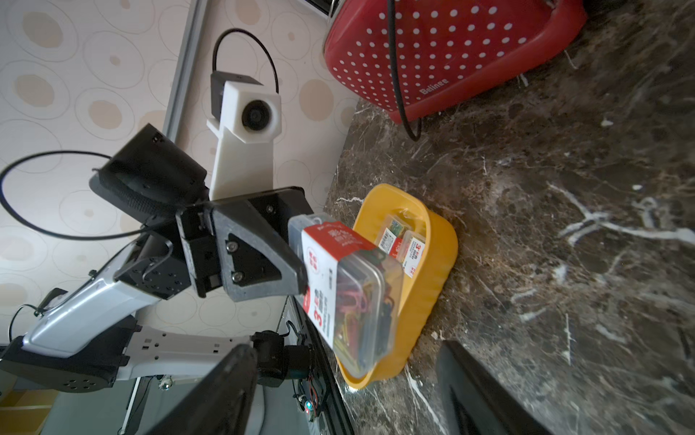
Prompt: My fingers vs the red dotted toaster @ (467, 44): how far apart, left to right?
Response: right: 123mm

Prompt: would 100mm of forward travel leave the gripper short of the red dotted toaster @ (467, 44)
Return a boolean.
Response: true

Prompt: On the wrist camera, does the arm need to shift up or down to be pointed dead at the red dotted toaster @ (467, 44)?
Response: up

